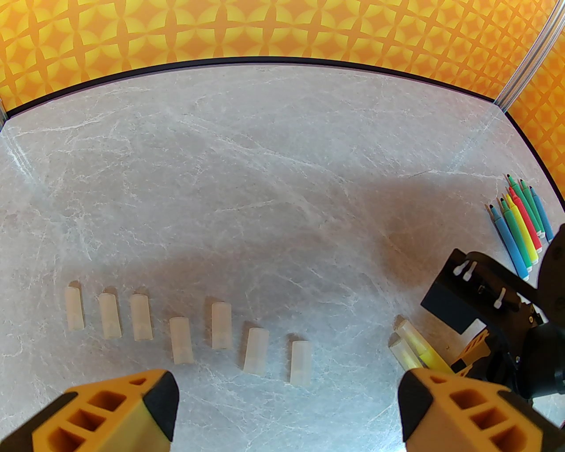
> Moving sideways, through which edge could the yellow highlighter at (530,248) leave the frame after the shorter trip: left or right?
right
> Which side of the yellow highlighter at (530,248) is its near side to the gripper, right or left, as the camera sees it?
left
